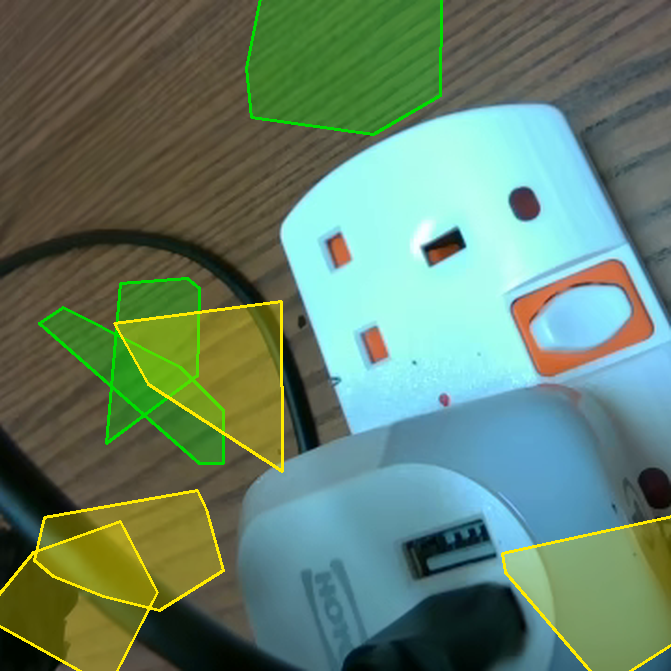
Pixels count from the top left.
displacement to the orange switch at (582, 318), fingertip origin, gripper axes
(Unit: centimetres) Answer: Right by 3.7cm, up by 2.9cm and forward by 2.7cm.
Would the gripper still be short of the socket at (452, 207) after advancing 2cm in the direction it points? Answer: Yes.
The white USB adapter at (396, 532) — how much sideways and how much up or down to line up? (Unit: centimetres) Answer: Right by 0.4cm and up by 1.0cm.
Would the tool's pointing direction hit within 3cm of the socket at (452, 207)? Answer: No.
